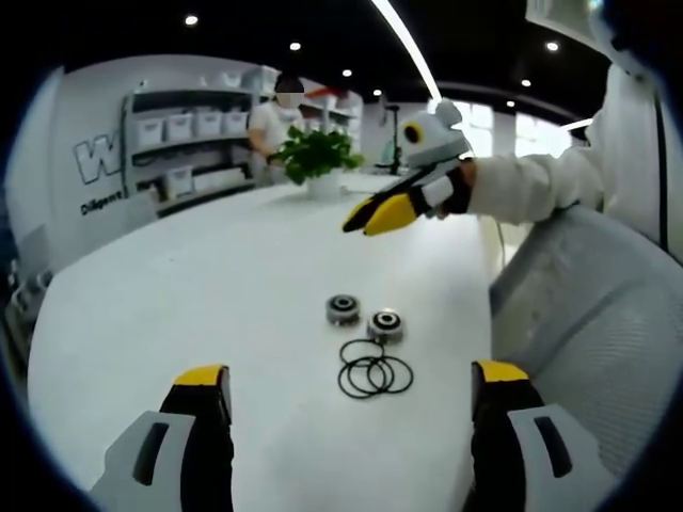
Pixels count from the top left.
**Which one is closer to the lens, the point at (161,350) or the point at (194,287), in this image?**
The point at (161,350)

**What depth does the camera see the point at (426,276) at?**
0.357 metres

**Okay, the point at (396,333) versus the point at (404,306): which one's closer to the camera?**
The point at (396,333)

